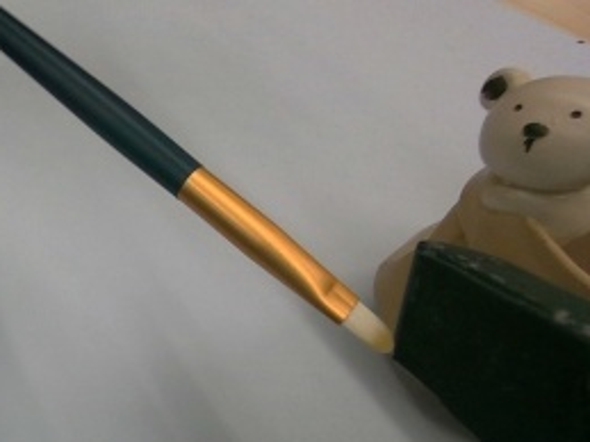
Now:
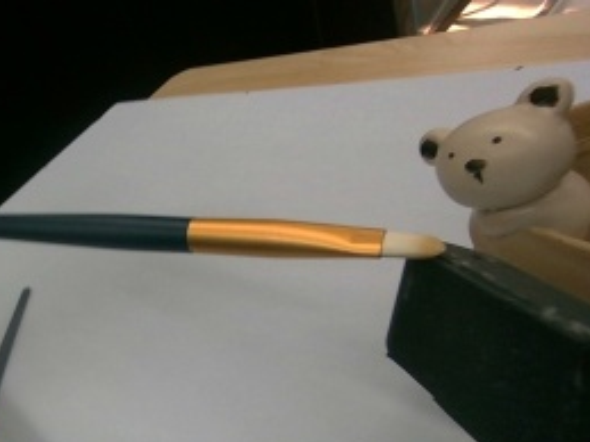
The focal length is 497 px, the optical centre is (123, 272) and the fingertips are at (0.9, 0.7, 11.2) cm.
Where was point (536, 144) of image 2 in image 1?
out of view
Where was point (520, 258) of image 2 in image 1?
[495, 241]
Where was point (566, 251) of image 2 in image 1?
[540, 253]
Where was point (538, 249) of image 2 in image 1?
[518, 240]
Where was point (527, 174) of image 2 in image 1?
[572, 165]
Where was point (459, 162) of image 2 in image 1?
[521, 119]
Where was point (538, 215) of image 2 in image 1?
[543, 208]
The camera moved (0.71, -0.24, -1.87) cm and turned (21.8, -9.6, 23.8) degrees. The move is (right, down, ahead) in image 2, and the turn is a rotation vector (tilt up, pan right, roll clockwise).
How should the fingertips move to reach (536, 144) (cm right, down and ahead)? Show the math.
Match in image 1: out of view, so can't triangulate
Estimated depth ≈ 11.3 cm
Right of the camera = (x - centre x) · depth / focal length = (536 - 123) · 11.3 / 497 = 9.4 cm
Down from the camera = (y - centre y) · depth / focal length = (144 - 272) · 11.3 / 497 = -2.9 cm
From the fingertips = (right, down, depth) - fingertips = (9.4, -2.9, 11.3) - (0.9, 0.7, 11.2) = (8.5, -3.6, 0.1) cm
Would closing now pinch that exact spot? no
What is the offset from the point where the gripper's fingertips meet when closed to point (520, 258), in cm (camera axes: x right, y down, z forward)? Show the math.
Match in image 1: (495, 241)
Lens distortion: small
Corrected for the turn = (495, 241) rotated by (-21.8, 9.6, -23.8) degrees = (625, 247)
Disparity in x = 625 - 520 = 105 px
Pixels from centre = 625 - 123 = 502 px
Depth = (focal length · move right - pixels from centre · move ahead) / disparity = (497 · 0.71 - 502 · (-1.87)) / 105 = (352.87 - (-938.74)) / 105 = 1291.61 / 105 = 12.3 cm
Right of the camera = (x - centre x) · depth / focal length = (520 - 123) · 12.3 / 497 = 9.8 cm
Down from the camera = (y - centre y) · depth / focal length = (258 - 272) · 12.3 / 497 = -0.3 cm
From the fingertips = (right, down, depth) - fingertips = (9.8, -0.3, 12.3) - (0.9, 0.7, 11.2) = (8.9, -1.0, 1.1) cm
Would closing now pinch that exact spot? no
